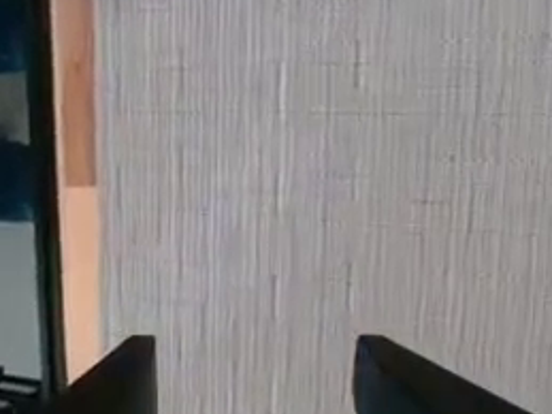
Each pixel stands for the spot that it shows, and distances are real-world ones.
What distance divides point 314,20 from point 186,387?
0.704 feet

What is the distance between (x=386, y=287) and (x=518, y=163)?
85 mm

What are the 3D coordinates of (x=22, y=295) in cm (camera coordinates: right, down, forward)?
(-48.4, 16.8, 126.9)

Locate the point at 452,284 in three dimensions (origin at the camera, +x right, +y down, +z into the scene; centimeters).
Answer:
(8.4, 3.8, 34.8)

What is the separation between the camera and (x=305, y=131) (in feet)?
1.198

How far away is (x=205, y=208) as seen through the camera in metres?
0.386

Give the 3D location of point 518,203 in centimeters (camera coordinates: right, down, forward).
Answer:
(11.0, -0.1, 33.6)

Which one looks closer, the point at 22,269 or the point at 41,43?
the point at 41,43

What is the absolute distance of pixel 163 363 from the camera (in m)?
0.402

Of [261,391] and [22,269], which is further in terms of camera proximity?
[22,269]

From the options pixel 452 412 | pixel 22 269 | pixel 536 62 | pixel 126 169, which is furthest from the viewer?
pixel 22 269

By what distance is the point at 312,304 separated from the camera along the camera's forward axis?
0.371 metres

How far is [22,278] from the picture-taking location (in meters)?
1.266

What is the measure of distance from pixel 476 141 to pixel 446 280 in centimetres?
6.7

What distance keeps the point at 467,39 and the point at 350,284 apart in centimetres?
13.0

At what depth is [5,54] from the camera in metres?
1.133

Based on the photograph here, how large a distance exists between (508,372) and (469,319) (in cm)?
3.0

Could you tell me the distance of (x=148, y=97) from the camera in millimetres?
392

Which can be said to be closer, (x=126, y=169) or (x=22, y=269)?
(x=126, y=169)

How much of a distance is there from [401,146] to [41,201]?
8.62 inches

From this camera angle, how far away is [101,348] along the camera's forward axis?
0.415 meters

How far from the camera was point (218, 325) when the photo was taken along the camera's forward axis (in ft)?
1.277

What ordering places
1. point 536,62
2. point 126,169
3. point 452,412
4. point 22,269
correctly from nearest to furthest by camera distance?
1. point 452,412
2. point 536,62
3. point 126,169
4. point 22,269
